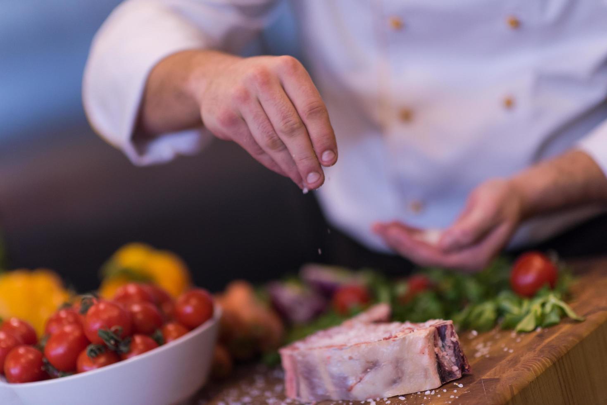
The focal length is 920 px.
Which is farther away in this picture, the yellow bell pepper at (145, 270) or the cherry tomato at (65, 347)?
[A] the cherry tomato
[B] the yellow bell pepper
B
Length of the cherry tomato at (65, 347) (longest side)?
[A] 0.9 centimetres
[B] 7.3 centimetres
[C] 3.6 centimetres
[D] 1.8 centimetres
C
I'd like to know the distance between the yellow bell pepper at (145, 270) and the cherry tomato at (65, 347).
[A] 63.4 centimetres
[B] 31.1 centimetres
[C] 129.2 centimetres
B
